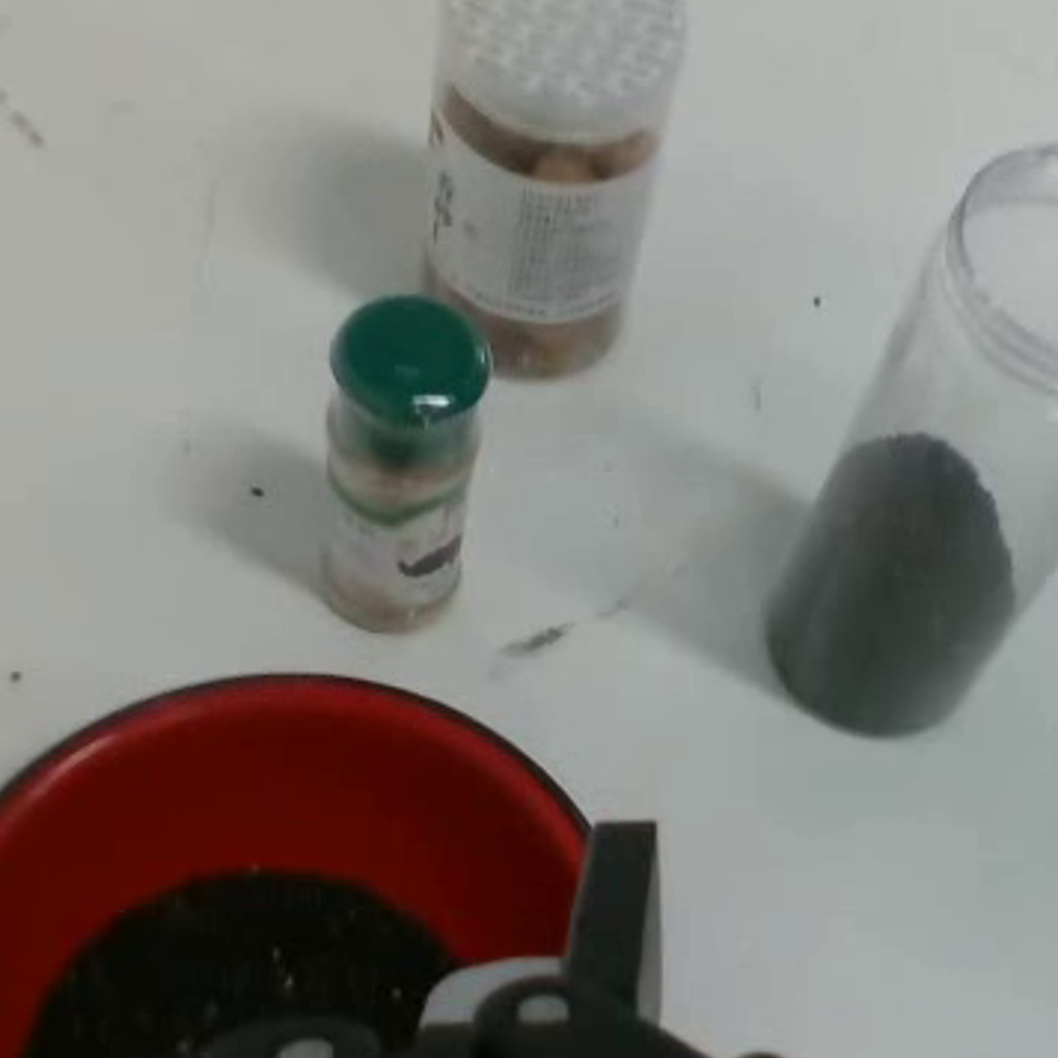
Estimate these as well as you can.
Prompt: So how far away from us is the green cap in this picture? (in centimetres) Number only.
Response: 42.5

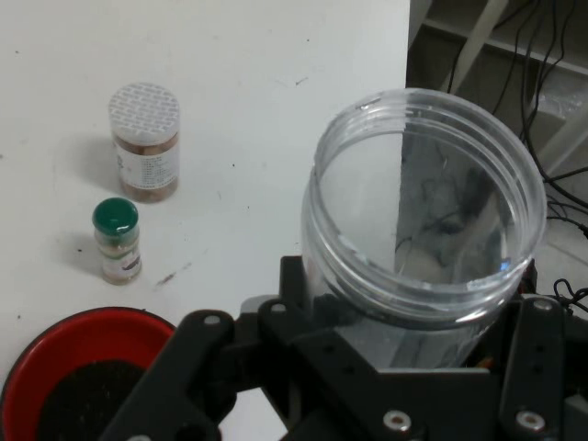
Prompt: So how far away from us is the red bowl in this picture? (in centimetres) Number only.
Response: 49.1

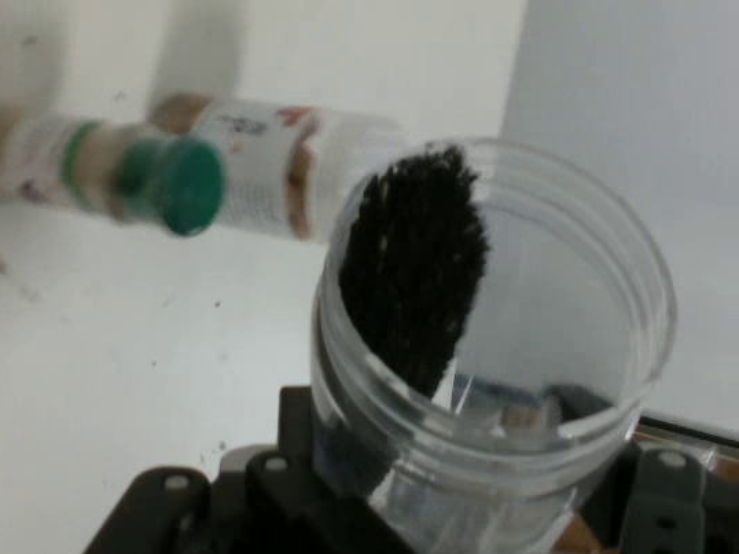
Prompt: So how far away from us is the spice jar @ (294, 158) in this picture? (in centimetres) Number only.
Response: 36.5

